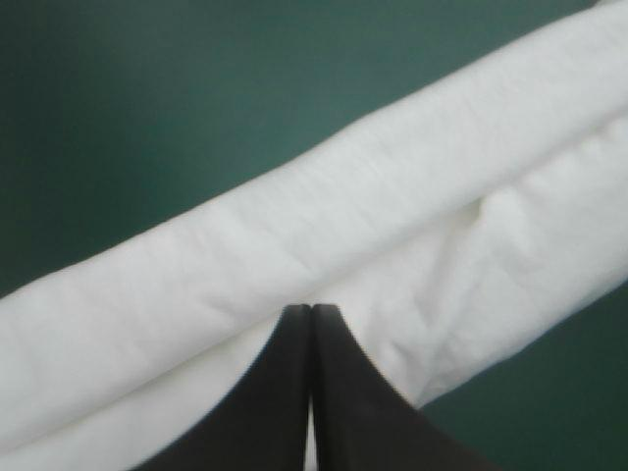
Please identify which of pixel (334, 410) and pixel (530, 401) is nearest the camera.
Pixel (334, 410)
In this photo, does the T-shirt seen at (343, 217) lie less than 4 inches from the point the shot was taken from?
No
How far away from the viewer does pixel (80, 294) sit?
8 inches
Would you say pixel (553, 364) sits under 13 inches away from the camera?
Yes
Are the camera and pixel (447, 447) separated by more than 4.1 inches?
No
Estimate the distance that separates the T-shirt seen at (343, 217) and pixel (78, 19).
6 inches
